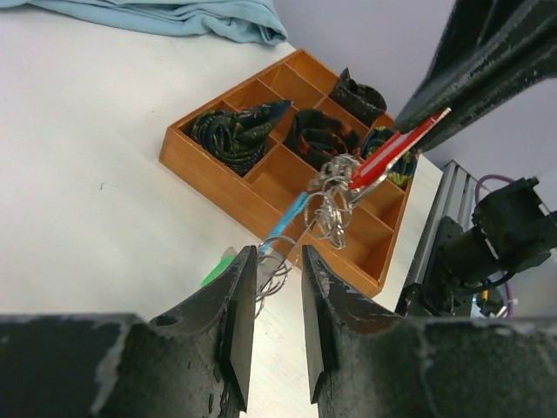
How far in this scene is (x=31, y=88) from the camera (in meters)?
0.336

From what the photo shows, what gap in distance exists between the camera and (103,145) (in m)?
0.336

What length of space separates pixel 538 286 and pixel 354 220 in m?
0.399

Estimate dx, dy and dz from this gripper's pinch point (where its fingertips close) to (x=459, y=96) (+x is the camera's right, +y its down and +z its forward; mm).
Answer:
(64, -59, -31)

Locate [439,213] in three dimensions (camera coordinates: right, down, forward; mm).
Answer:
(254, 9, 551)

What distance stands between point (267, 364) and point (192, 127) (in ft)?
0.754

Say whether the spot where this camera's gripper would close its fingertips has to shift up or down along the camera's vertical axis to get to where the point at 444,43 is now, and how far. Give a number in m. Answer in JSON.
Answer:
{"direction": "up", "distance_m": 0.088}

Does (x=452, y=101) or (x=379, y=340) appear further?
(x=452, y=101)

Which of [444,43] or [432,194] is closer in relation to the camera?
[444,43]

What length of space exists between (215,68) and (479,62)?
0.456 metres

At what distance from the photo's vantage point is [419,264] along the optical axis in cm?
45.5

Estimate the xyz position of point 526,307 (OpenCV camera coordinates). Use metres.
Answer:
(0.368, 0.151, 0.510)

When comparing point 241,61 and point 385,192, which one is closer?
point 385,192

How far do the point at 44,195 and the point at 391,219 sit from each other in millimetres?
366

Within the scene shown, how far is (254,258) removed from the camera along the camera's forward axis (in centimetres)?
12.9

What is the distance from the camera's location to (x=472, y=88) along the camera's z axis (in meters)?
0.116

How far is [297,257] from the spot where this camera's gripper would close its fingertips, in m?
0.201

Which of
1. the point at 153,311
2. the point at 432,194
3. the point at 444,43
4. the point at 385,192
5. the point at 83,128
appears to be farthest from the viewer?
the point at 432,194

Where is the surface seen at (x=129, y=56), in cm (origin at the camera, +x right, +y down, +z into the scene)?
(-19.8, -19.5, 43.1)

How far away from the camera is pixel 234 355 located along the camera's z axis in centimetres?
7.6

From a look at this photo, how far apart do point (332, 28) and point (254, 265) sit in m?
0.679

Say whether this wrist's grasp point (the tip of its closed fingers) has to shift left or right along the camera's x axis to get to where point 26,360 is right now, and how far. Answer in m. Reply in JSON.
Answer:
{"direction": "left", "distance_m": 0.021}

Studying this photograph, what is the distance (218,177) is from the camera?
0.332 m

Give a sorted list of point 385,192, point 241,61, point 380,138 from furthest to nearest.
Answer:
point 241,61, point 380,138, point 385,192

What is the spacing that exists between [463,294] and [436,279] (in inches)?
1.60

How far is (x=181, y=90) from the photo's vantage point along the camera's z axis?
440 millimetres

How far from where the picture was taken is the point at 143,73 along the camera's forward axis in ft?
1.394
